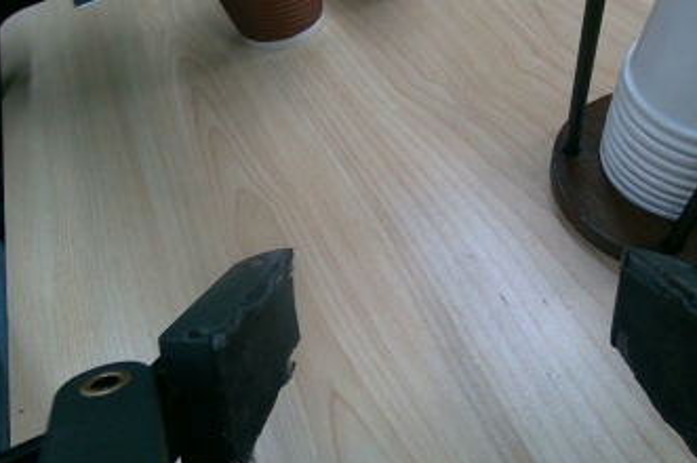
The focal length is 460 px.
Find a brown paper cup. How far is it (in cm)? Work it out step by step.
Location: (274, 24)
Endpoints: (234, 24), (319, 24)
Span in pixels = 319 - 234 = 85 px
Physical span ≈ 5.6 cm
Depth = focal length × physical span / span in pixels = 460 × 5.6 / 85 = 30.3 cm
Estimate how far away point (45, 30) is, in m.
0.367
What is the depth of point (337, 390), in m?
0.183
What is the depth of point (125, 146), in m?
0.279
